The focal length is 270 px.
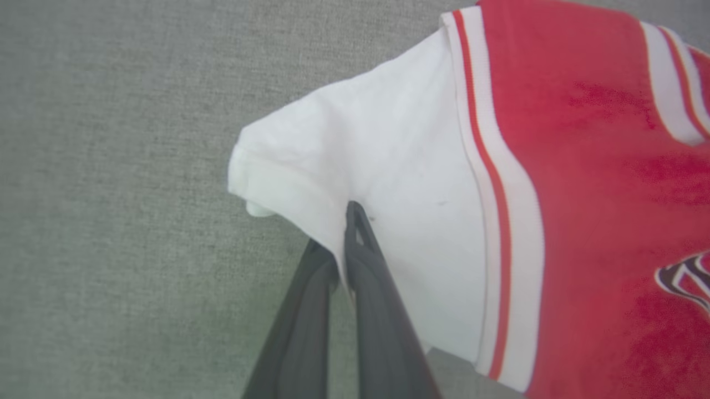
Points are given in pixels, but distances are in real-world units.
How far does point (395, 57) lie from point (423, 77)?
0.053 feet

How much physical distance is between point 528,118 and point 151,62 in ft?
0.559

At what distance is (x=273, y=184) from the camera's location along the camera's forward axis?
98mm

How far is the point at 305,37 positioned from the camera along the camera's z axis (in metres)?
0.123

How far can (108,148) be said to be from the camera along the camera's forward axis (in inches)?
4.35

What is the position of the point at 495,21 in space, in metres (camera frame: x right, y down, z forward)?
(0.068, -0.080, 0.124)

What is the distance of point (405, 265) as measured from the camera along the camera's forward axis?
10.8 cm

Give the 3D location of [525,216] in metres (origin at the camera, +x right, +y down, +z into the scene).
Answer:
(0.074, 0.011, 0.114)

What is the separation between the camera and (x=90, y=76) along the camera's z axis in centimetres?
11.4

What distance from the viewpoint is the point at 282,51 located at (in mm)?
121

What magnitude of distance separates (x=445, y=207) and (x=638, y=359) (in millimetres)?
109

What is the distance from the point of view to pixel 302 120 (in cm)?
10.9

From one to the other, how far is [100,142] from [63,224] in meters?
0.037

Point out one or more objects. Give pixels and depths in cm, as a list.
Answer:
- garment (555, 165): 11.6 cm

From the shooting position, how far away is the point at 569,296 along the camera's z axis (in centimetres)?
11.3
